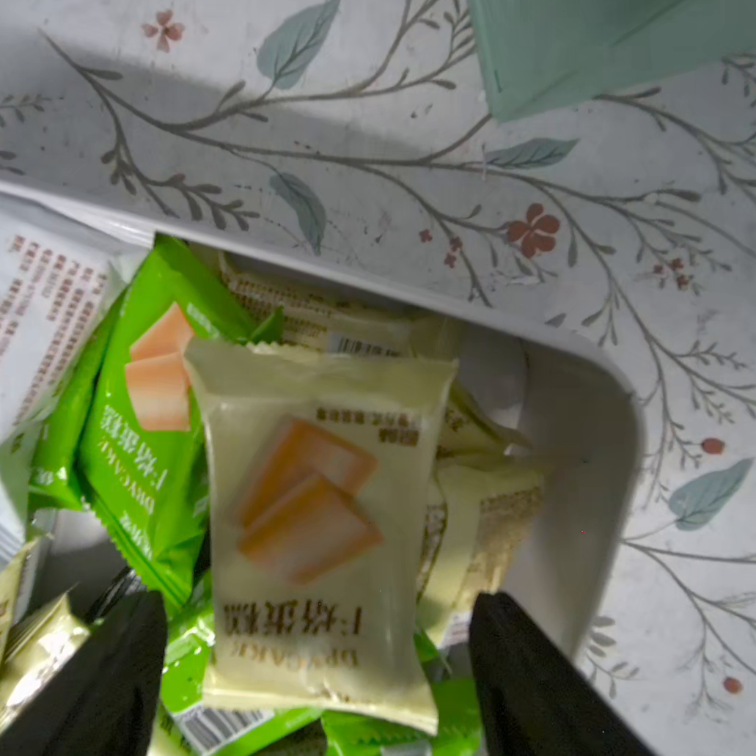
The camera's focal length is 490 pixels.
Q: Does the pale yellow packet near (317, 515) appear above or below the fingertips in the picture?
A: above
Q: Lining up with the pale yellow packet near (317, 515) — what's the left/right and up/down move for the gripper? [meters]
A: left by 0.002 m, then up by 0.017 m
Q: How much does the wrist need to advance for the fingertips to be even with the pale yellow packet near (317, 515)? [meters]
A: 0.008 m
